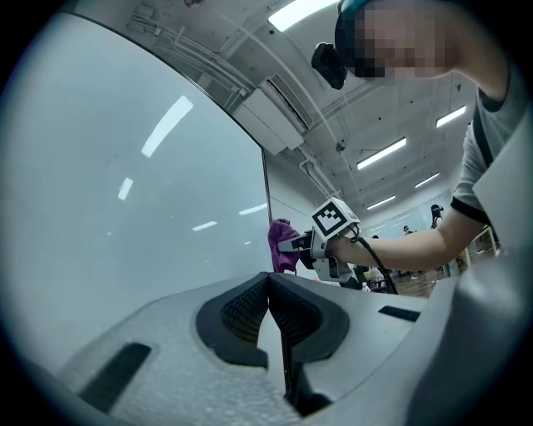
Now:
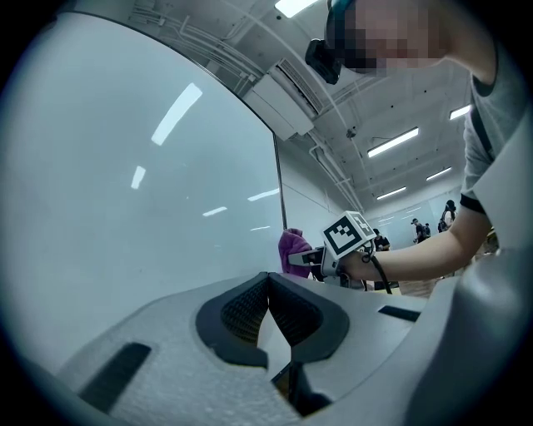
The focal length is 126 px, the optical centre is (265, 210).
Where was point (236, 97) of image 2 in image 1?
[224, 112]
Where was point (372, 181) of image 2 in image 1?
[362, 192]
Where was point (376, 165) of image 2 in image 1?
[365, 177]
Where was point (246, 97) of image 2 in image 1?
[236, 112]
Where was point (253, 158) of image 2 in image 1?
[238, 178]
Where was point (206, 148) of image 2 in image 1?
[179, 169]
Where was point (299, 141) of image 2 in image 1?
[289, 156]
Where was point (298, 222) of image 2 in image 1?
hidden
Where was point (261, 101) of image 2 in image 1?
[252, 115]
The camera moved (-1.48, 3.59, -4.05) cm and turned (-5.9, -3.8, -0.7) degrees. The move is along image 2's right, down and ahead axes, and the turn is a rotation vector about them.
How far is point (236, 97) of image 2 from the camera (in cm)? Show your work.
Same point in image 1: (224, 112)
Lens distortion: too large to triangulate
Depth by eye ≈ 38.6 cm
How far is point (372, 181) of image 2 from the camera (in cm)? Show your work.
Same point in image 1: (362, 192)
Lens distortion: too large to triangulate
Depth by eye ≈ 396.0 cm
